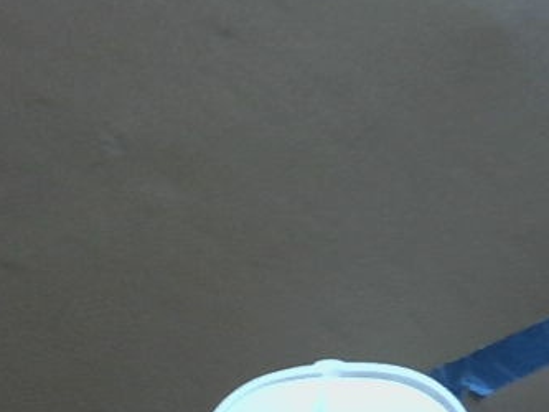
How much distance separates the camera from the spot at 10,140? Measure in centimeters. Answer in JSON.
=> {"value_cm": 16.6}
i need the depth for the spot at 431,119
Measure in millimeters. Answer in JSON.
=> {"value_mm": 169}
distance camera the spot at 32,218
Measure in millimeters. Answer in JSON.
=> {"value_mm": 166}
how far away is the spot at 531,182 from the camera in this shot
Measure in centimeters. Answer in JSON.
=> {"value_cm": 17.0}
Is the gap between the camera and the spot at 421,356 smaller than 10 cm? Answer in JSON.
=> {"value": false}
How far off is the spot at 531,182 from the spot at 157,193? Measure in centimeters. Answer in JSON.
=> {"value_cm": 8.2}
